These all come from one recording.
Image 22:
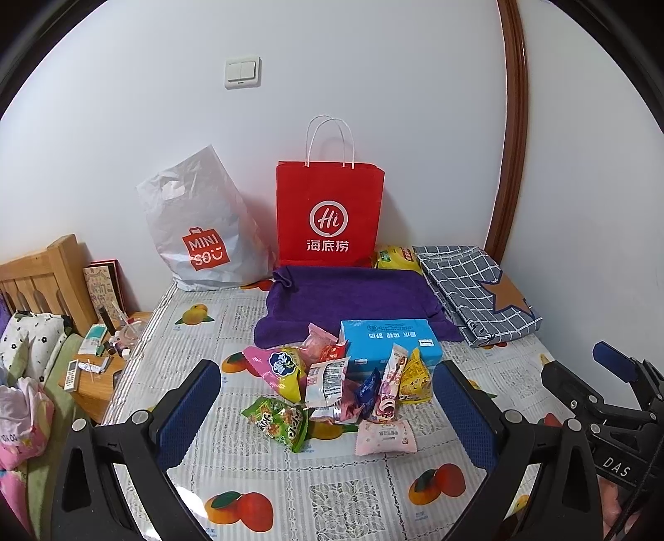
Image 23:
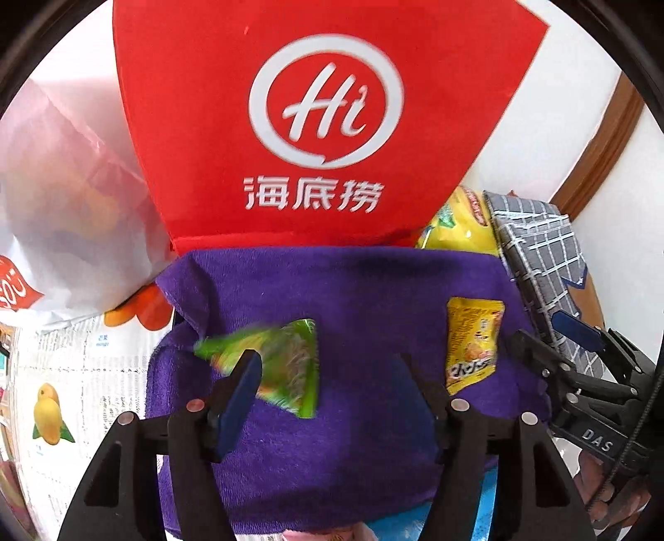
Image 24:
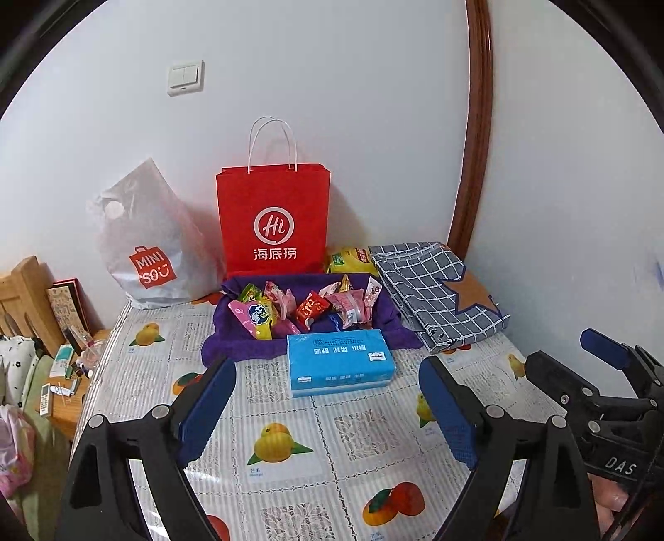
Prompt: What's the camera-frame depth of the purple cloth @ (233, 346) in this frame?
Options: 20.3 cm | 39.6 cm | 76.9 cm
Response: 39.6 cm

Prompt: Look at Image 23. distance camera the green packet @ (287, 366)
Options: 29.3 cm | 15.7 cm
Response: 15.7 cm

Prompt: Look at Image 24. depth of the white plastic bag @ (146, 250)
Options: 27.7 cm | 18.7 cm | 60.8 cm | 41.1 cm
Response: 41.1 cm

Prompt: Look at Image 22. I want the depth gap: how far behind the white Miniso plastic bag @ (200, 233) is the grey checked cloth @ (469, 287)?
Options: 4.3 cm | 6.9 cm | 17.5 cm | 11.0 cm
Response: 11.0 cm

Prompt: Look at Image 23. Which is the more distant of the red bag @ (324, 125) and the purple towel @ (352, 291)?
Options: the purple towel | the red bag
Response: the purple towel

